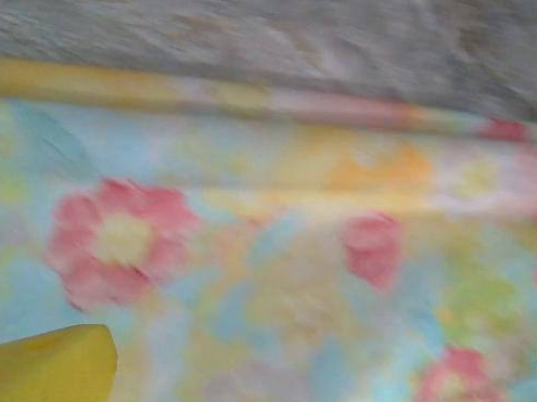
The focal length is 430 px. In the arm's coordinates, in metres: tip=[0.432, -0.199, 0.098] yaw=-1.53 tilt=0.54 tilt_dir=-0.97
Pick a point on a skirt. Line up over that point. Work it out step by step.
Skirt: pixel (315, 275)
Spot straight below the gripper: (228, 247)
Offset right in the image ≈ 0.036 m
Offset up in the image ≈ -0.016 m
Image right, in the arm's axes = (cos(yaw), sin(yaw)) = (cos(-1.53), sin(-1.53)) = (0.041, -0.999)
Image up, in the arm's axes = (-sin(yaw), cos(yaw)) = (0.999, 0.041)
Move = offset right × image right + offset up × image up = 0.036 × (0.041, -0.999) + (-0.016) × (0.999, 0.041) = (-0.015, -0.037) m
Target = tip + move = (0.432, -0.199) + (-0.015, -0.037) = (0.417, -0.236) m
Distance to move = √((-0.015)² + (-0.037)²) = 0.040 m
Lined up before moving (within 0.02 m)? 0.040 ≥ 0.02, so no
